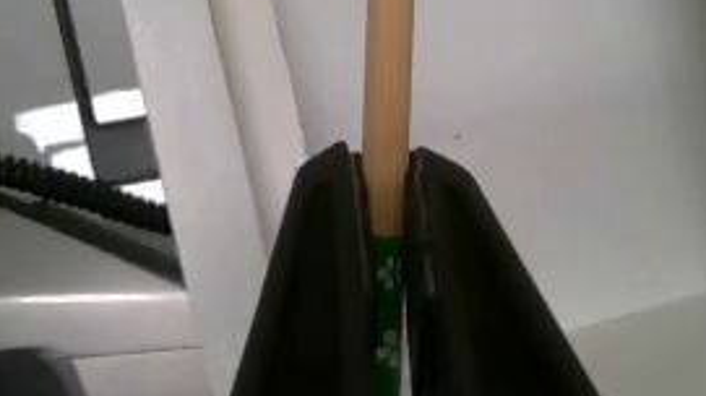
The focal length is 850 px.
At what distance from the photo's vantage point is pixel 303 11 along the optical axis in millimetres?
353

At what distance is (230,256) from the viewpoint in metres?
0.17

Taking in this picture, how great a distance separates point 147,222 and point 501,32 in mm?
261

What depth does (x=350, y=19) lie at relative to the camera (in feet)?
1.17

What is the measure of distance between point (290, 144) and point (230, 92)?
2.1cm

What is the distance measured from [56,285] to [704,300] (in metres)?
0.32

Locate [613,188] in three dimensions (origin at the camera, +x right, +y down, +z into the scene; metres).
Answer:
(0.111, -0.004, 0.375)

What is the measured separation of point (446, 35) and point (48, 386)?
279mm

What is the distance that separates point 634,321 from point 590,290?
0.074ft

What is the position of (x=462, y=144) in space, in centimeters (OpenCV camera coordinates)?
(4.5, -2.3, 36.2)

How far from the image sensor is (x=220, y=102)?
174 millimetres

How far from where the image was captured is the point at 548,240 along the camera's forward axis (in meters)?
0.37

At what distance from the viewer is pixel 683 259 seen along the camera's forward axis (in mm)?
378

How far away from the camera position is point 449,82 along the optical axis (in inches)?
14.33

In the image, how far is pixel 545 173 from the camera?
37.0cm

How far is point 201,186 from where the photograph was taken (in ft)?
0.57

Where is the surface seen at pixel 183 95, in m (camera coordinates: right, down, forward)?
(-0.035, -0.021, 0.173)
